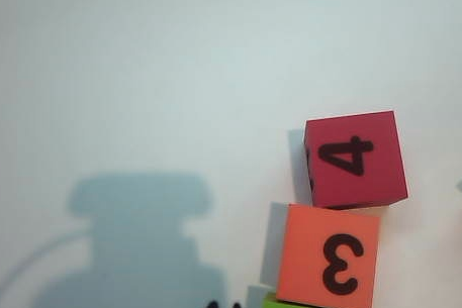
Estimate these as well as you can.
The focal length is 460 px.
How wide should I open the fingers to get around the red block at pixel (355, 166)? Roughly is fine. Roughly 52mm.
Tell me the distance between the camera and the red block at pixel (355, 166). Roughly is fine. Roughly 255mm.
